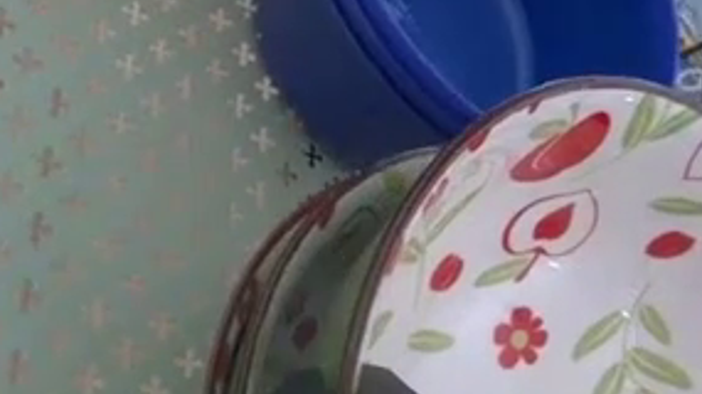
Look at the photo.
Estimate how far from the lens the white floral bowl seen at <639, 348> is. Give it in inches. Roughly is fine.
6 inches

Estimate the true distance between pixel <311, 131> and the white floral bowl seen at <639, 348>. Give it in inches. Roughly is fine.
4 inches

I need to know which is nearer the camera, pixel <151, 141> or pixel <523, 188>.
pixel <523, 188>

